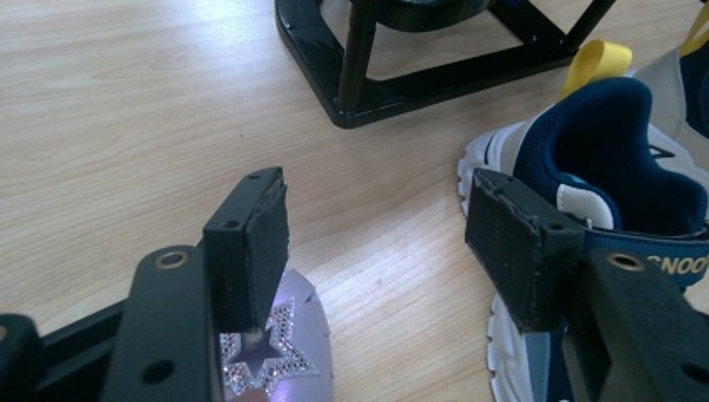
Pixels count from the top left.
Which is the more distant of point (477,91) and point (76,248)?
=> point (477,91)
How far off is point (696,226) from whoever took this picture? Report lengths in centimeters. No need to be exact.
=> approx. 15 centimetres
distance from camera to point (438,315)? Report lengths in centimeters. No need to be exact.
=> approx. 21 centimetres
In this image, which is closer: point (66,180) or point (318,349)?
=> point (318,349)
